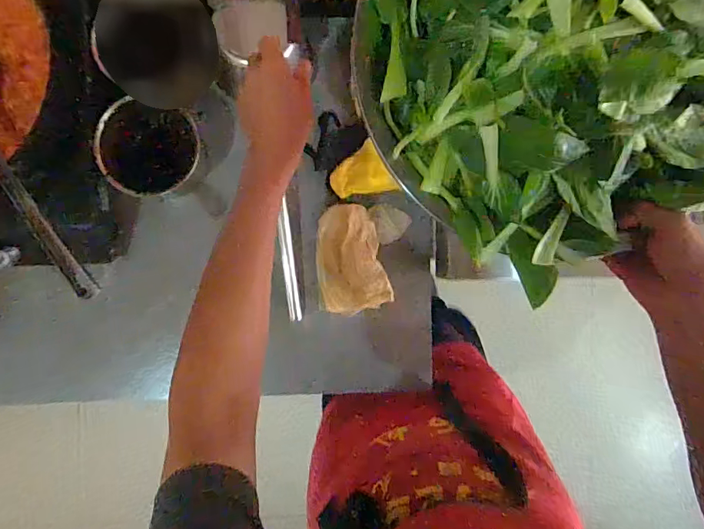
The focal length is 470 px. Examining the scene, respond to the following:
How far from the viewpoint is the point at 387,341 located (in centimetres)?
77.3

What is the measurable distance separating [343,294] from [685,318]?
44.9 centimetres

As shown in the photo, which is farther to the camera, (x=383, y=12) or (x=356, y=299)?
(x=356, y=299)

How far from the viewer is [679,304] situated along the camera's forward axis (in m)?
0.39

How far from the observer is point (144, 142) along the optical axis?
70.0 centimetres

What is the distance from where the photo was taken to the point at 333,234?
0.72 meters

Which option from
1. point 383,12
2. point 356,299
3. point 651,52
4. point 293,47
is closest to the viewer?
point 651,52

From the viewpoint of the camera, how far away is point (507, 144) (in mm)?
360

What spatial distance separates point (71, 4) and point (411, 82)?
489 millimetres

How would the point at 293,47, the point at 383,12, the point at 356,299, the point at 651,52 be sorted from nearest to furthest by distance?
the point at 651,52 < the point at 383,12 < the point at 293,47 < the point at 356,299

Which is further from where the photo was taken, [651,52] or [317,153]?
[317,153]

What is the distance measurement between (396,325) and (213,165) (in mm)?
386

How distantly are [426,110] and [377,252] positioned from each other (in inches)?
14.37

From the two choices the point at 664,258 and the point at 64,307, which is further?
the point at 64,307

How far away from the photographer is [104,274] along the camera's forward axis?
82.2cm

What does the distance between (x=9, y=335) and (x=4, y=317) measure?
33 millimetres

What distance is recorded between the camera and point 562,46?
337mm

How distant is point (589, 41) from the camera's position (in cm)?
33.4

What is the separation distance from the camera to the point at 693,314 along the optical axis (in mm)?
381

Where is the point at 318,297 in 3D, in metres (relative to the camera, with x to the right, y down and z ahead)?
(-0.053, 0.052, 0.746)

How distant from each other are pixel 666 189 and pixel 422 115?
0.712 ft

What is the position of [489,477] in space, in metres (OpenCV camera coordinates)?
(0.156, 0.242, 0.532)

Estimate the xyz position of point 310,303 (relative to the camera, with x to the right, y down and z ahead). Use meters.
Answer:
(-0.067, 0.062, 0.749)
